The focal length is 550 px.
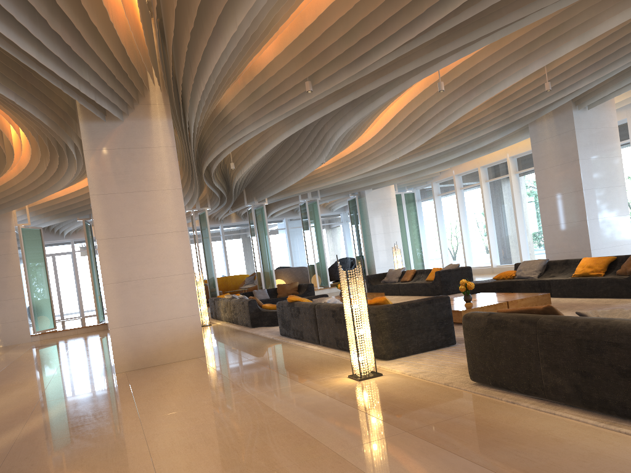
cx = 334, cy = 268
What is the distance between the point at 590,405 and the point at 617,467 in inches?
29.7

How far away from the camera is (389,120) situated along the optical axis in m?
11.6

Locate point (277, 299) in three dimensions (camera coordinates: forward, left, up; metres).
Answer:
(14.90, 1.55, -0.84)

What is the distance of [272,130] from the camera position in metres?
10.3

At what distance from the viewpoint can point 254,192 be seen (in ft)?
60.4

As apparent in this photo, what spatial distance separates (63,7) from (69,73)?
1.24m

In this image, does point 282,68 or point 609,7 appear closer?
point 609,7

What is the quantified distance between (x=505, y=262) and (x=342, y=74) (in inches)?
466

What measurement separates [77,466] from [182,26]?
183 inches

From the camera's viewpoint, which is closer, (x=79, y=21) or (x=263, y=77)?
(x=79, y=21)

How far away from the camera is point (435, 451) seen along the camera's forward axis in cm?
309

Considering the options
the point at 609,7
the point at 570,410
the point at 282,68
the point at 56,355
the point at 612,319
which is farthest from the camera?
the point at 56,355

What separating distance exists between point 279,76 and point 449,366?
4.87 metres

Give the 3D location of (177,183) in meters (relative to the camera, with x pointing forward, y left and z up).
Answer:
(8.02, 2.31, 1.25)

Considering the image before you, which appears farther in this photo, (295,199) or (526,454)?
(295,199)

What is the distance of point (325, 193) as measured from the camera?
779 inches

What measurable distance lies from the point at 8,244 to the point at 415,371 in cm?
1478

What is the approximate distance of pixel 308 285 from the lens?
50.1 ft

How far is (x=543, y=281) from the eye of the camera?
9.37 m

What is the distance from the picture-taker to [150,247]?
25.7 feet

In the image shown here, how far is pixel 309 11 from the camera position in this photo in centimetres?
636

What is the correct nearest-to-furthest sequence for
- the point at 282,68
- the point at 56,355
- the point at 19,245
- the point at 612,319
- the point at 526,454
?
1. the point at 526,454
2. the point at 612,319
3. the point at 282,68
4. the point at 56,355
5. the point at 19,245

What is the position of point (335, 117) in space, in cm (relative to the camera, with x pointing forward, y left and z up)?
(1007, -2, 278)
